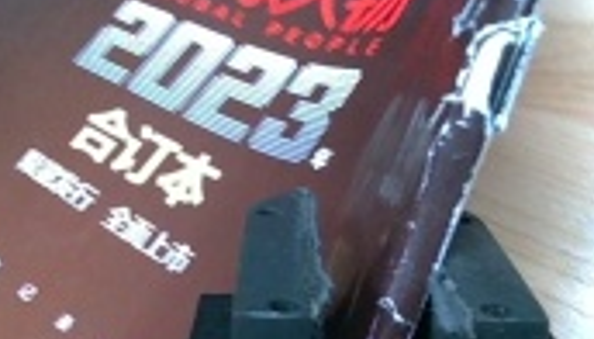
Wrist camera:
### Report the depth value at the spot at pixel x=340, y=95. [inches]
6.1 inches

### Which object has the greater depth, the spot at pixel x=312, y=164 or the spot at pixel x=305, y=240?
The spot at pixel x=312, y=164

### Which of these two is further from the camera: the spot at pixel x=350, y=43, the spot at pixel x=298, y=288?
The spot at pixel x=350, y=43

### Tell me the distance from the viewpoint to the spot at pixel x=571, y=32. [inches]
6.0 inches

